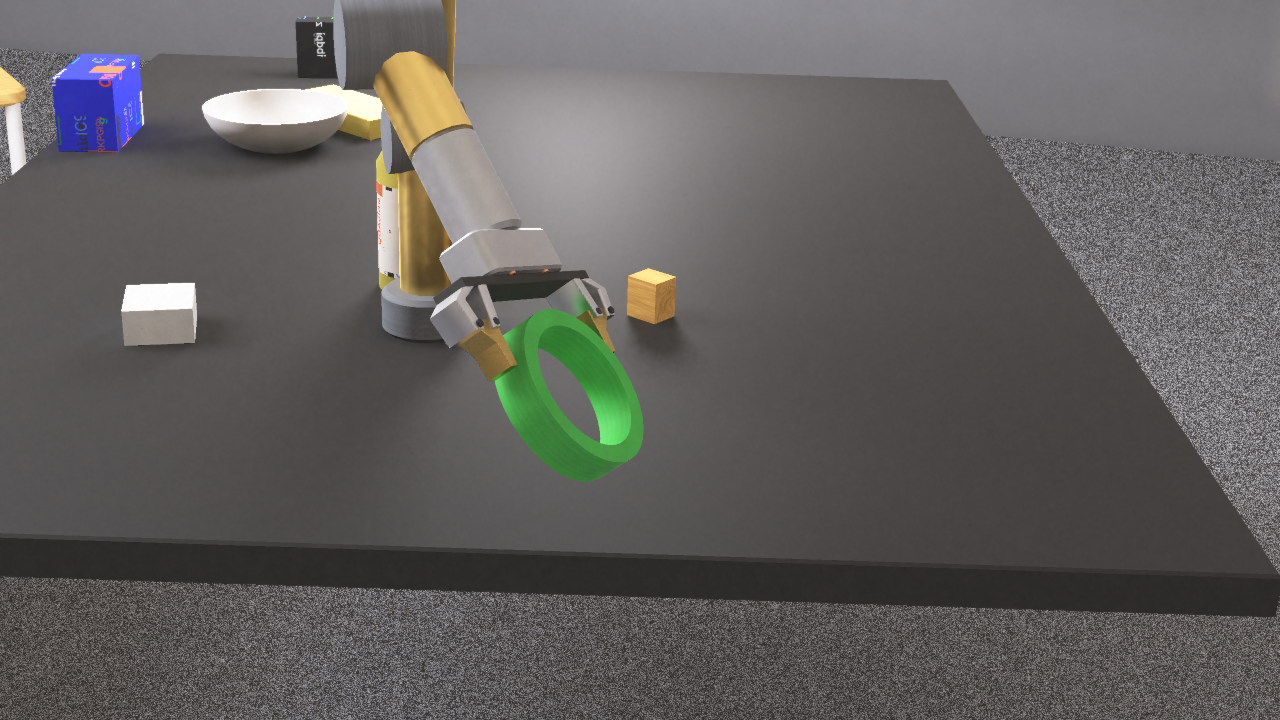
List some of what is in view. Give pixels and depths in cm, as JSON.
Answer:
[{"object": "block", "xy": [159, 314], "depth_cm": 133.0}]

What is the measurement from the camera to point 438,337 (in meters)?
1.357

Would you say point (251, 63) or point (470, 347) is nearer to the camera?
point (470, 347)

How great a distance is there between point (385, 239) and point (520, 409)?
54.3cm

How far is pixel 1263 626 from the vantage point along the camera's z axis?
8.168ft

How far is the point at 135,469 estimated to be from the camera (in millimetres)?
1140

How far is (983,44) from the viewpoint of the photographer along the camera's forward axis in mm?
4897

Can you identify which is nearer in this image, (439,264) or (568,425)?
(568,425)

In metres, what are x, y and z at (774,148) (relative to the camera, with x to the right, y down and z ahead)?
(0.148, -0.233, 1.922)

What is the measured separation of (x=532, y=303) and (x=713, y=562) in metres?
0.448

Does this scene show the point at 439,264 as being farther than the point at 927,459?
Yes

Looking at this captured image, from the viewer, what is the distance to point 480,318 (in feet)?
3.069

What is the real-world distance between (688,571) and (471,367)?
0.327 meters

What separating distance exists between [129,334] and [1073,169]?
3.727m

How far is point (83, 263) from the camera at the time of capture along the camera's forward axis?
59.19 inches

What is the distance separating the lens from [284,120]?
1914 mm

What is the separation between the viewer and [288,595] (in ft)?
8.139

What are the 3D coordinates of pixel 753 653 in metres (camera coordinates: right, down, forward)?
(0.155, 0.400, 2.378)
